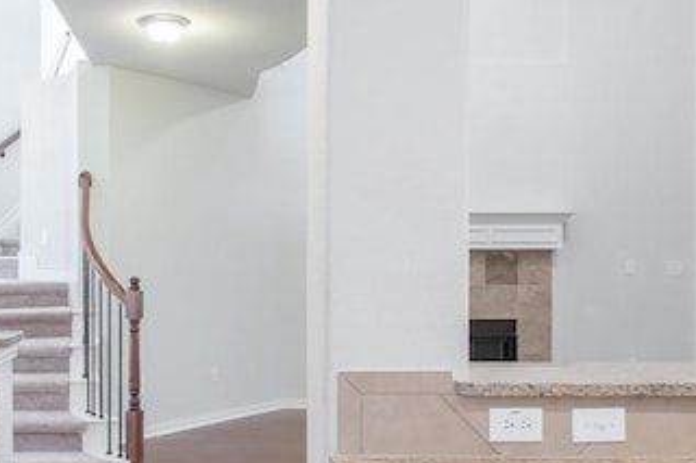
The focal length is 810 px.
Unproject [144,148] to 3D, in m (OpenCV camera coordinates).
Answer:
(-1.65, -0.67, 6.42)

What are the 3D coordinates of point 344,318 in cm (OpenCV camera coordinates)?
(-1, 20, 186)

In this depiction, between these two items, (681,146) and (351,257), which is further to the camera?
(681,146)

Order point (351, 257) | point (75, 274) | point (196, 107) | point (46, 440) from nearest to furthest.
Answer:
point (351, 257) < point (46, 440) < point (75, 274) < point (196, 107)

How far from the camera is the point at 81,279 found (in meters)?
5.42

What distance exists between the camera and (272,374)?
7.48 meters

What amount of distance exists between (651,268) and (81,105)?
5073mm

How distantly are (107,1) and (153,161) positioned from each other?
2.20 metres

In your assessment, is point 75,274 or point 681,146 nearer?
point 75,274

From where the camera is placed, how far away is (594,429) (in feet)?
6.32

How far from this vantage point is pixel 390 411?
1.87 m

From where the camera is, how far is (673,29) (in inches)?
302

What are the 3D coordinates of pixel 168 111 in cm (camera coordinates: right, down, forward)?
(-150, -100, 663)

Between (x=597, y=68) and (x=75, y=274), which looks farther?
(x=597, y=68)

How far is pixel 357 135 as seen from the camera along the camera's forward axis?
1867 millimetres

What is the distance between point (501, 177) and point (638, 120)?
4.23 feet

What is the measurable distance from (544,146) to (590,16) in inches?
47.8

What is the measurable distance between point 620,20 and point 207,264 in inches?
166

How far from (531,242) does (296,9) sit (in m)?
3.56

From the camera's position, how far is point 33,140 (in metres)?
6.36

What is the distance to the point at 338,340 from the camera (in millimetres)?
1855

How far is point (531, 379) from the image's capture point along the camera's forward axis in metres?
1.94

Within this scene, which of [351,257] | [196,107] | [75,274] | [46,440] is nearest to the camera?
[351,257]
